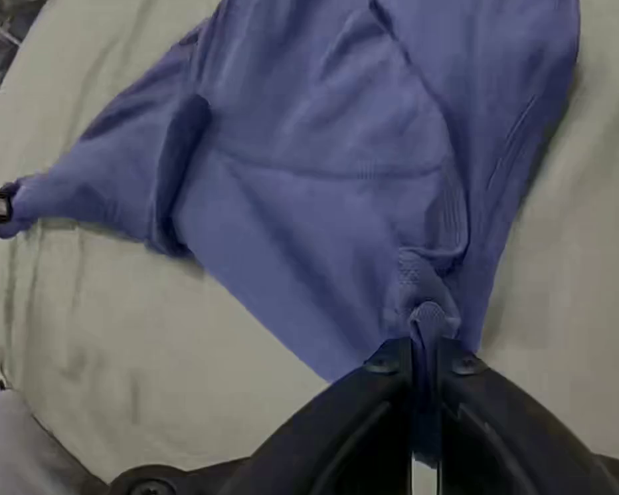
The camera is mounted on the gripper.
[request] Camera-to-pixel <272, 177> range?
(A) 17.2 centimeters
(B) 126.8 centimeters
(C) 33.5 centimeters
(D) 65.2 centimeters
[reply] (A) 17.2 centimeters
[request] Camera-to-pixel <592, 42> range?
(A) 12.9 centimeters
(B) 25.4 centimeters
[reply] (A) 12.9 centimeters
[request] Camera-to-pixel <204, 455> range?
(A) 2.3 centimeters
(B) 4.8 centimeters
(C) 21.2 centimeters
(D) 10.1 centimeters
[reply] (C) 21.2 centimeters
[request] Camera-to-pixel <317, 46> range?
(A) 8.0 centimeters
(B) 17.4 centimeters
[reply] (B) 17.4 centimeters
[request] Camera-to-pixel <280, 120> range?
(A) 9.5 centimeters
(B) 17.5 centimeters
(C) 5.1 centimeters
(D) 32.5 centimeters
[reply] (B) 17.5 centimeters
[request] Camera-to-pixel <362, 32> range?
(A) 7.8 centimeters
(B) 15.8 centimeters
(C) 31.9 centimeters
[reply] (B) 15.8 centimeters
